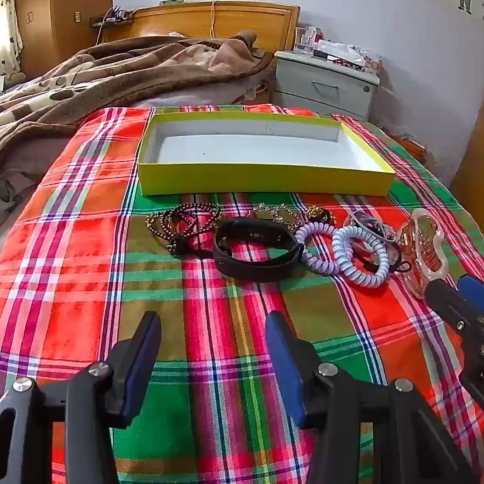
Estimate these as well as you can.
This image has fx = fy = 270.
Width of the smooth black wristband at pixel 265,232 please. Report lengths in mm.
I'd say 63mm.
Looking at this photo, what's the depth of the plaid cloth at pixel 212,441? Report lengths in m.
Close to 0.112m.
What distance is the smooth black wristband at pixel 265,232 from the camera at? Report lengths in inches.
It's about 8.0in away.
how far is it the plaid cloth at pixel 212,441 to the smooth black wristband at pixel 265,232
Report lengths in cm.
Around 14.9cm.
